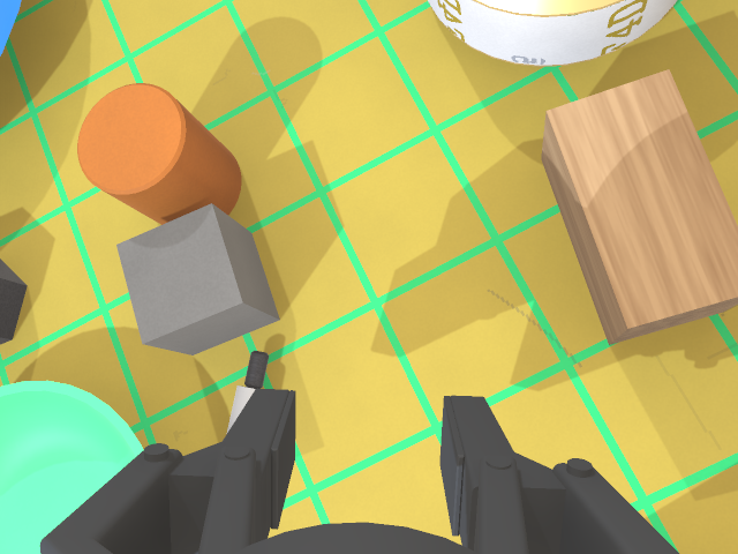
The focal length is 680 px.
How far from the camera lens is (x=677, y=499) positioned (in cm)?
17.7

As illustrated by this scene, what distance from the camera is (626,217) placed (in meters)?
0.163

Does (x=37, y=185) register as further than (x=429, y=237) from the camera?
Yes

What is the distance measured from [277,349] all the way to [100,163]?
0.073m

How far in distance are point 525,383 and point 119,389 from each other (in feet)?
0.413

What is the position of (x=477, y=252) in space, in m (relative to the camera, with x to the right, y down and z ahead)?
(0.032, -0.007, 0.202)

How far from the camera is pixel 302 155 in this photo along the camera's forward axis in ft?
0.722

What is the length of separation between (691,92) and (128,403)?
0.195 meters

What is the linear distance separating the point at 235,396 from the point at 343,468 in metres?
0.038

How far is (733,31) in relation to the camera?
0.656ft

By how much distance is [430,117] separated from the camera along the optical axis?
0.214 m

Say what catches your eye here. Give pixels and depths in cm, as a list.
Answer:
- cylinder (156, 155): 18.3 cm
- block (196, 282): 18.5 cm
- bowl (53, 457): 21.1 cm

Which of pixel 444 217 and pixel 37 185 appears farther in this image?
pixel 37 185

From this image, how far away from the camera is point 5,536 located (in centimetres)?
20.9

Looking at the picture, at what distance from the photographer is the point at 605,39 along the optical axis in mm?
194

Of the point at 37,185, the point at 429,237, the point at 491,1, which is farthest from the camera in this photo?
the point at 37,185

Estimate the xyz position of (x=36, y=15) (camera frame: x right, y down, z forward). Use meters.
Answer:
(-0.125, -0.098, 0.255)

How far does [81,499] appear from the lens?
0.206 metres
